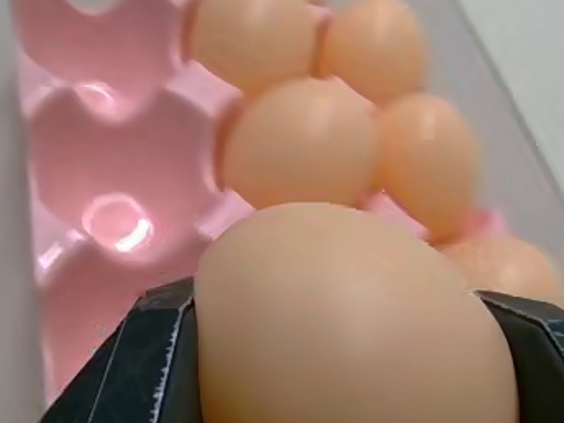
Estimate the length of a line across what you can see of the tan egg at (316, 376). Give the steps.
Actual span: about 3.8 cm
Endpoints: (201, 381), (512, 368)
Apparent span = sqrt((512 - 201)^2 + (381 - 368)^2) = 311 px
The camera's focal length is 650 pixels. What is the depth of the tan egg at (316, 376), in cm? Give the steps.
Depth = focal length * actual span / apparent span = 650 * 3.8 / 311 = 7.9 cm
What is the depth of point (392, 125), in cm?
19.3
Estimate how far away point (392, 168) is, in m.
0.188
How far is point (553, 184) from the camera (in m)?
0.284
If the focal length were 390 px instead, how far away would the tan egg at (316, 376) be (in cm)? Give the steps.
Depth = focal length * actual span / apparent span = 390 * 3.8 / 311 = 4.8 cm
